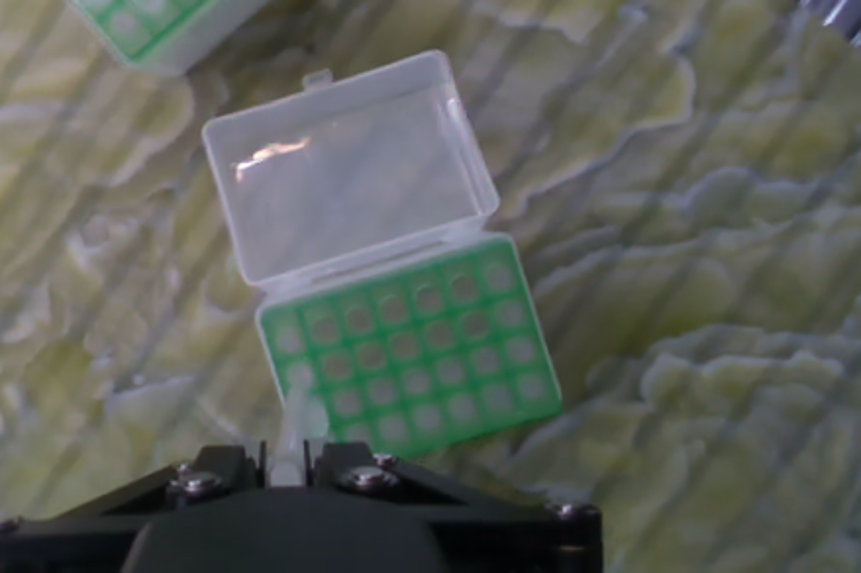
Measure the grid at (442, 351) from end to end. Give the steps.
Physical span ≈ 10.7 cm
Edge pixels: (310, 392), (535, 323)
Apparent span = √((535 - 310)² + (392 - 323)²) = 235 px
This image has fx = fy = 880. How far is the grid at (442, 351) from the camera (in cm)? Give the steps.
Distance = focal length × physical span / apparent span = 880 × 10.7 / 235 = 40.1 cm
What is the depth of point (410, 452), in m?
0.41
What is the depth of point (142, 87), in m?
0.53
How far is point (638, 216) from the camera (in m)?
0.53
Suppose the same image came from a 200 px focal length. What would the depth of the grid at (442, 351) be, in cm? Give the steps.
Distance = focal length × physical span / apparent span = 200 × 10.7 / 235 = 9.1 cm
